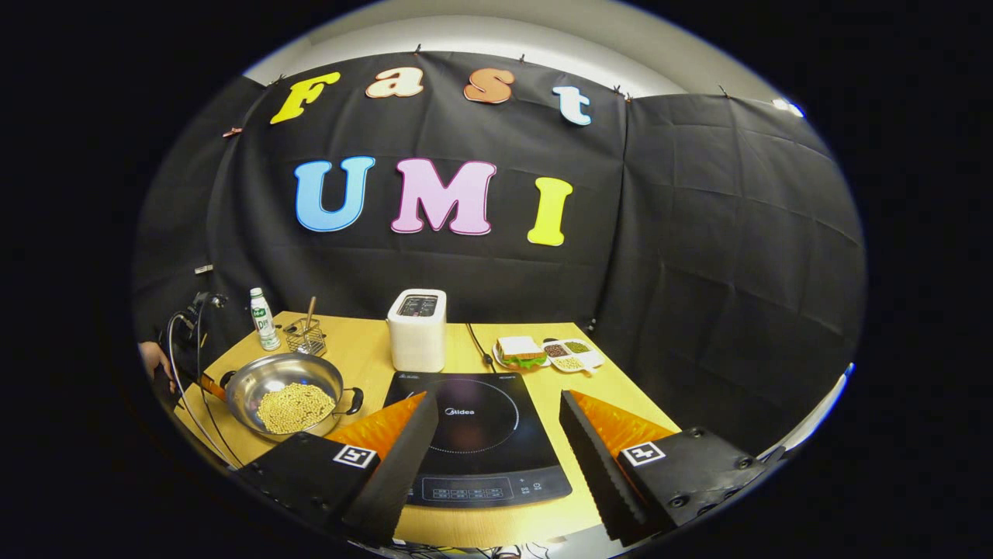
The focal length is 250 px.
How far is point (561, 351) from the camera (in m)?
0.669
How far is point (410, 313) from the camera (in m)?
0.547
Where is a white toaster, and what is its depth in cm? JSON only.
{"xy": [415, 319], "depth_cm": 51.6}
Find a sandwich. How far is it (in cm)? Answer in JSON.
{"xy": [522, 355], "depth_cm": 59.4}
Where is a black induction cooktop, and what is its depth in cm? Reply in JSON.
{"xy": [491, 466], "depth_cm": 25.3}
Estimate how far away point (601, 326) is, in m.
1.119
